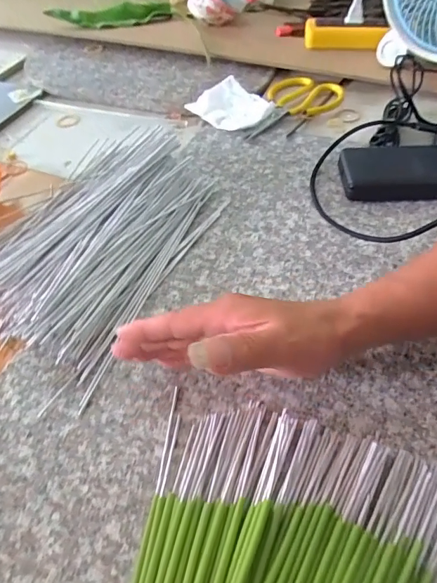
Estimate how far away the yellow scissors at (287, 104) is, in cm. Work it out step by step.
Opposite edges: (246, 135), (343, 99)
Actual size across the view ≈ 14.6 cm
Size in the image = √((343 - 246)² + (135 - 99)²) = 103 px
Focal length ≈ 430 px
Distance from the camera = focal length · actual size / size in the image = 430 · 14.6 / 103 = 61.0 cm
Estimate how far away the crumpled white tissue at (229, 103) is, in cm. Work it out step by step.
Opposite edges: (184, 106), (274, 108)
Actual size across the view ≈ 12.8 cm
Size in the image = √((274 - 184)² + (108 - 106)²) = 90 px
Distance from the camera = focal length · actual size / size in the image = 430 · 12.8 / 90 = 61.2 cm
